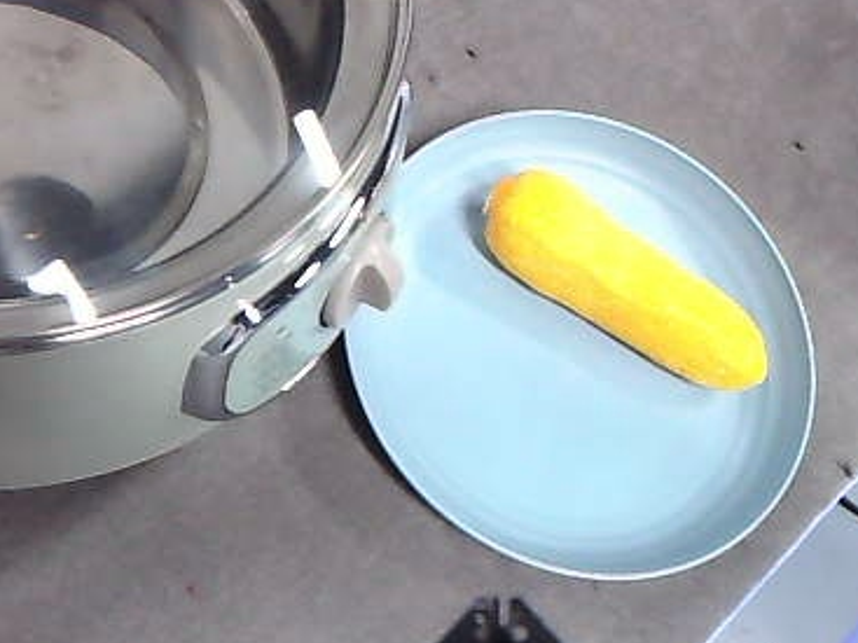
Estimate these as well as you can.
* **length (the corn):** 13.0 cm
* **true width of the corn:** 3.9 cm
